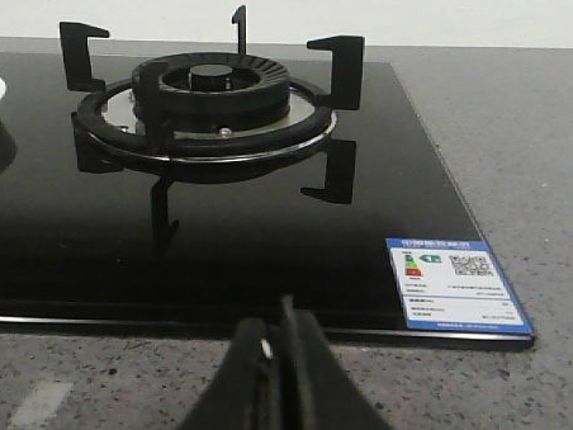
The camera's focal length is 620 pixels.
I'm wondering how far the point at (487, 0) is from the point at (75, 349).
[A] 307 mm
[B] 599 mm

[B]

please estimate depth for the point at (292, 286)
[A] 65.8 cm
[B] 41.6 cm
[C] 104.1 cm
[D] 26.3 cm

[D]

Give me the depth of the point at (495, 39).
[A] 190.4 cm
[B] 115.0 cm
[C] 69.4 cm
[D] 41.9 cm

[C]

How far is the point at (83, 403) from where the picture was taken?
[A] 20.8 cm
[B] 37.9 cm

[A]

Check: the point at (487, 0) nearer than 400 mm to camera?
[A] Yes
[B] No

[B]

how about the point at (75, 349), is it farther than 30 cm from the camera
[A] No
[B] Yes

[A]

